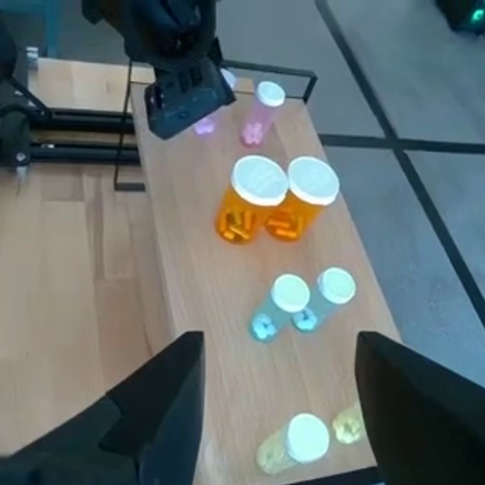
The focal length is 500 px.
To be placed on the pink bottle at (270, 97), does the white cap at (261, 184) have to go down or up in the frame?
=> up
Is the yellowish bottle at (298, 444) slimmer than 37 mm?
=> yes
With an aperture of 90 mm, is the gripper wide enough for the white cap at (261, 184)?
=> yes
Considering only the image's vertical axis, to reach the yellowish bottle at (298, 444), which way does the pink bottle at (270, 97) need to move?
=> down
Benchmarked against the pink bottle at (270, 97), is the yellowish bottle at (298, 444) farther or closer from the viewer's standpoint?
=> closer
